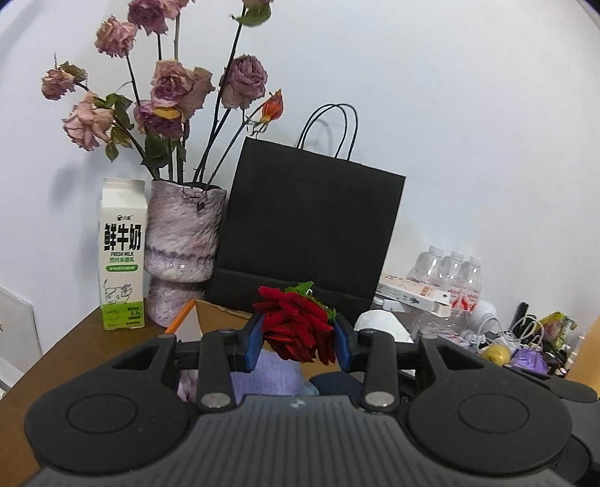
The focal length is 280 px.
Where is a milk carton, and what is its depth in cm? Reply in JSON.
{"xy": [123, 205], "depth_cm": 33.7}
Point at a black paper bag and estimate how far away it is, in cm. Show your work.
Position in the image: (305, 217)
Edge pixels: (224, 218), (385, 257)
Apparent span = sqrt((385 - 224)^2 + (257 - 218)^2) = 166 px
True span ≈ 24.8 cm
Depth = focal length * true span / apparent span = 280 * 24.8 / 166 = 41.8 cm
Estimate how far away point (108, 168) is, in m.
0.458
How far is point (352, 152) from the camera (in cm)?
49.8
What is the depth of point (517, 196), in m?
0.540
